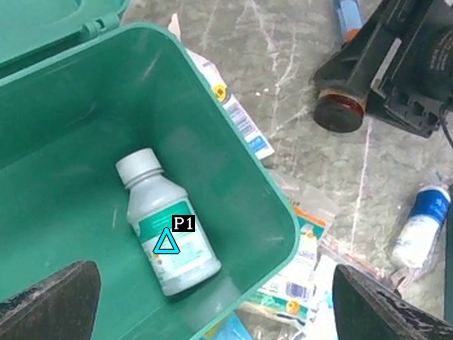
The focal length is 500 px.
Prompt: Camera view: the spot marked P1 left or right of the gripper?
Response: Left

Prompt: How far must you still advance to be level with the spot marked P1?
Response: 11.9 cm

